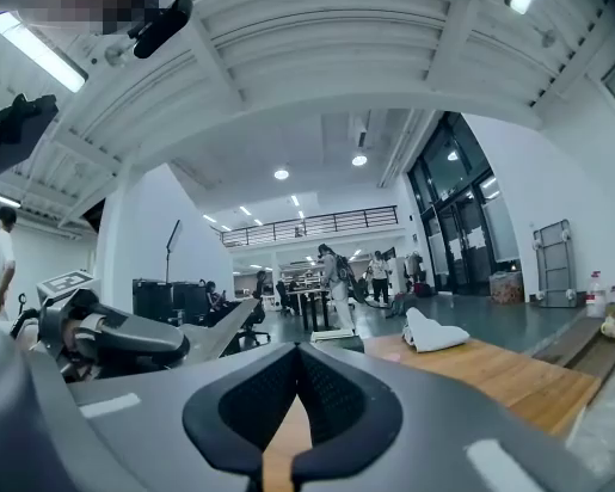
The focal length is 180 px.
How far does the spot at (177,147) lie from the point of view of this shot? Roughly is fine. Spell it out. one hundred forty-nine centimetres
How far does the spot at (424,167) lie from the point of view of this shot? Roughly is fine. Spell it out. four hundred forty-nine centimetres
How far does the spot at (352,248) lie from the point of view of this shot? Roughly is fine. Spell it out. five hundred ninety-five centimetres
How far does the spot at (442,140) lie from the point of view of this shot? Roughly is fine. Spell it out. three hundred fifty-four centimetres
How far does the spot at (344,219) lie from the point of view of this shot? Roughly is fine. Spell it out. six hundred five centimetres
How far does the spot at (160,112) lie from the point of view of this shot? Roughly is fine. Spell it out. one hundred twenty-eight centimetres
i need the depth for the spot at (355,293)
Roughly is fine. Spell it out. two hundred seventy-one centimetres
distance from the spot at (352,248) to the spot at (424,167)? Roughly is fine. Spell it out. three hundred thirty centimetres
